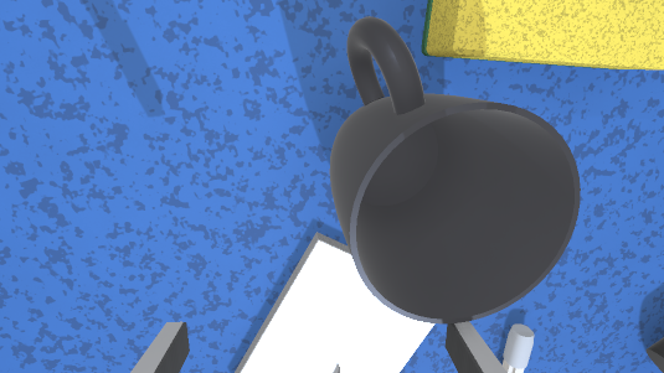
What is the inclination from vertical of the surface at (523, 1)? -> Approx. 90°.
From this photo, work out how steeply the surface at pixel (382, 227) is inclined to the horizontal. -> Approx. 83°.
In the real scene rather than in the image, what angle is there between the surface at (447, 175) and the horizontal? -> Approx. 80°.
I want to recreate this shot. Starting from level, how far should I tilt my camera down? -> Approx. 70°.
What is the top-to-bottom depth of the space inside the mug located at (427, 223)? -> Approx. 9.0 centimetres.
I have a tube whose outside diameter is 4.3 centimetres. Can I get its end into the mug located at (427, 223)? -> Yes.
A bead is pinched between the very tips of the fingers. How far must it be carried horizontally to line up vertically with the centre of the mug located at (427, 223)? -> Approx. 6.4 centimetres.
